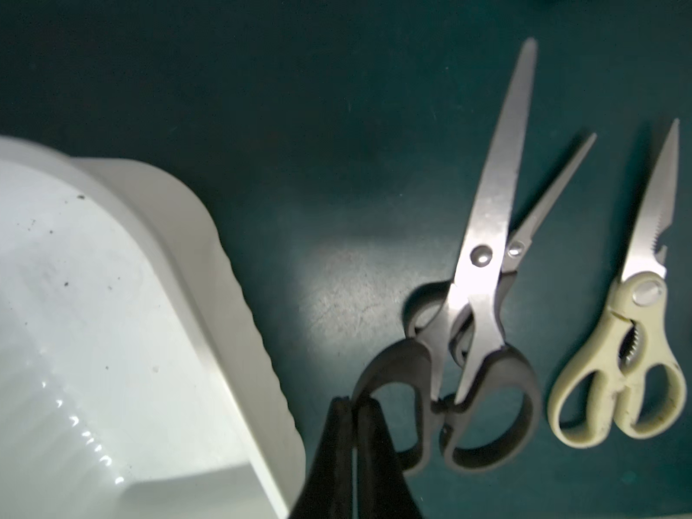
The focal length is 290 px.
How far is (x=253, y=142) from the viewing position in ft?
0.47

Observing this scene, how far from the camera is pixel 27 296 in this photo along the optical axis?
0.574ft

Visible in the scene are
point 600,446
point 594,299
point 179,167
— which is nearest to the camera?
point 179,167

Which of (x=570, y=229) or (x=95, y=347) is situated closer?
(x=570, y=229)

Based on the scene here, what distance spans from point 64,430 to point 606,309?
1.176 feet

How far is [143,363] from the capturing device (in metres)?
0.19

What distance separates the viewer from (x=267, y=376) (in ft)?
0.57

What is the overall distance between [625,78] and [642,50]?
12mm

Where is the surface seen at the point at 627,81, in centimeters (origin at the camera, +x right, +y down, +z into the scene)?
(13.5, -8.0, 13.2)

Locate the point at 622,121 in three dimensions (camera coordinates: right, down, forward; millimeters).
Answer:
(138, -65, 138)

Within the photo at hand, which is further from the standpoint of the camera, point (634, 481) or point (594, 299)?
point (634, 481)

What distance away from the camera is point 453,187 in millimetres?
149

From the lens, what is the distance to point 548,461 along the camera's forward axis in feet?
0.72

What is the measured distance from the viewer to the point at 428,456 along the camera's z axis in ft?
0.32

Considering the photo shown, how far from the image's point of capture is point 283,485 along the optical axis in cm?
13.2

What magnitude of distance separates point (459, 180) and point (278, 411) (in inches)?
6.32

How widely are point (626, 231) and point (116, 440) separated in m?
0.35

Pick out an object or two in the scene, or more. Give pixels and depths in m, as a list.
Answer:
- white storage box [225,278]: 0.150 m
